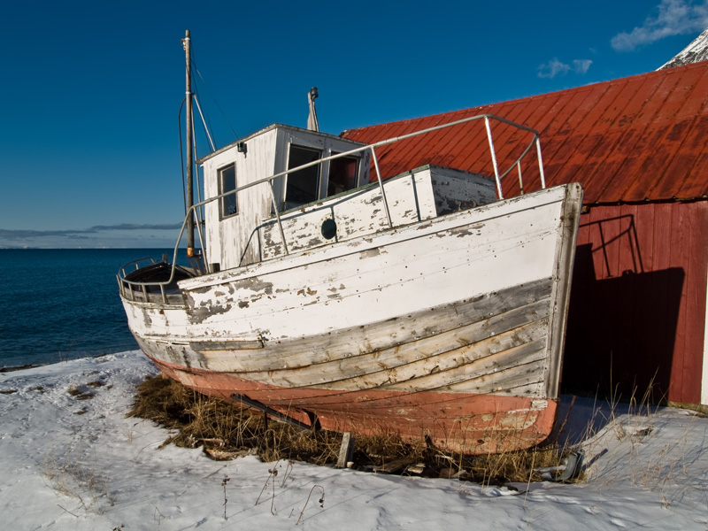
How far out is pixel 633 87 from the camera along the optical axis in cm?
942

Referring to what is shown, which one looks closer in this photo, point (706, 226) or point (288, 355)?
point (288, 355)

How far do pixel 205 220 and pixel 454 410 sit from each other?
452cm

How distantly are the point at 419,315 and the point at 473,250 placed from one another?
0.79 m

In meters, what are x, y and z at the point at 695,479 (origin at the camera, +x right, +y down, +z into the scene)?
(2.90, 1.82, 3.87)

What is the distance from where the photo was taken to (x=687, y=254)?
644 centimetres

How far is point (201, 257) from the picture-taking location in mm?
7863

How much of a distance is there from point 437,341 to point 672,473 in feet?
7.52

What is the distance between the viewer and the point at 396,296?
14.3 ft

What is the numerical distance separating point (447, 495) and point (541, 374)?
1396 millimetres

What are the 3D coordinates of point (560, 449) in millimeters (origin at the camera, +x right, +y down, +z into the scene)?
(2233, 1984, 4918)

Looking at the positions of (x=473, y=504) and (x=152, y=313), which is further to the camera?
(x=152, y=313)

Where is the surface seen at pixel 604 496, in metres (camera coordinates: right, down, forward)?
(2.02, 1.87, 3.67)

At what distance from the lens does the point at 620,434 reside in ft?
16.8

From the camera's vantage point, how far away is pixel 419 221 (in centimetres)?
424

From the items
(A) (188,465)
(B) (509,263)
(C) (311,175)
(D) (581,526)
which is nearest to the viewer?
(D) (581,526)

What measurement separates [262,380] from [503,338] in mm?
2797

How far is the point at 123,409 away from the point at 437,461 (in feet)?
16.5

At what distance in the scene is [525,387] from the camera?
4328 millimetres

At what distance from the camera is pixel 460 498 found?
3.80m

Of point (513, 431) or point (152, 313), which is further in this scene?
point (152, 313)

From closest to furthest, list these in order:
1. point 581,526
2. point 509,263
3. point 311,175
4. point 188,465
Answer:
point 581,526 < point 509,263 < point 188,465 < point 311,175

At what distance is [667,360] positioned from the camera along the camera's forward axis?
21.7 ft
